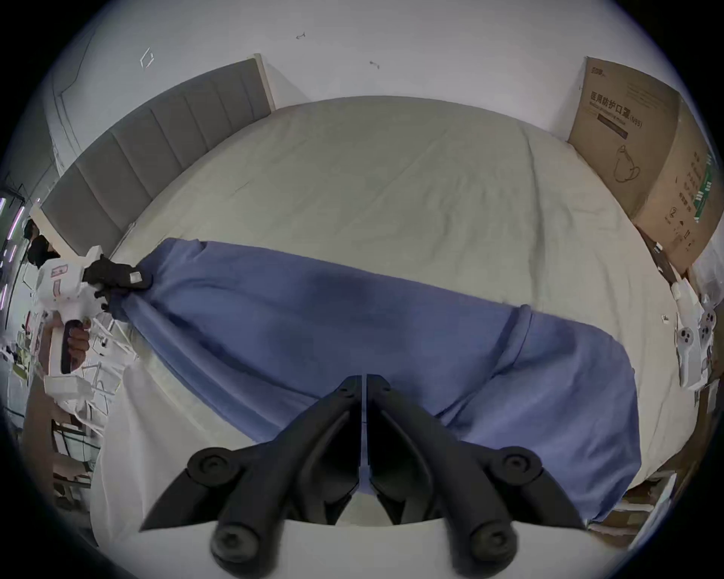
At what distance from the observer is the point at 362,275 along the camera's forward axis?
193 millimetres

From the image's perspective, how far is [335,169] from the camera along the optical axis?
0.31 m

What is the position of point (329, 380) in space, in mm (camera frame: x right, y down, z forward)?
(-24, 69, 151)

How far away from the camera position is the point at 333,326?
0.17m

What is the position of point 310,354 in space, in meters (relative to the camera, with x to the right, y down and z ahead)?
(-0.041, 0.051, 0.162)

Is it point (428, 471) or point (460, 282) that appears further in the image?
point (460, 282)

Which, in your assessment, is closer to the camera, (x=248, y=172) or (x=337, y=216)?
(x=337, y=216)

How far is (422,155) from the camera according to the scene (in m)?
0.32

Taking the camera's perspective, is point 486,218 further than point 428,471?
Yes

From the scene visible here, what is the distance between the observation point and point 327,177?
0.30 meters

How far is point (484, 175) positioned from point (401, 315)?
287 mm

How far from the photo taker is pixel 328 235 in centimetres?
23.1

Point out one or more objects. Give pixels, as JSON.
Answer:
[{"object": "box", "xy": [646, 157]}]

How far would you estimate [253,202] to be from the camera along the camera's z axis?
29.1cm

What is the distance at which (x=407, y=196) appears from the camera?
256mm

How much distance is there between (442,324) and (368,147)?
356mm

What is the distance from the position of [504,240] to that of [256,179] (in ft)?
1.35

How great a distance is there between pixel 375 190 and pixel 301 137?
342mm
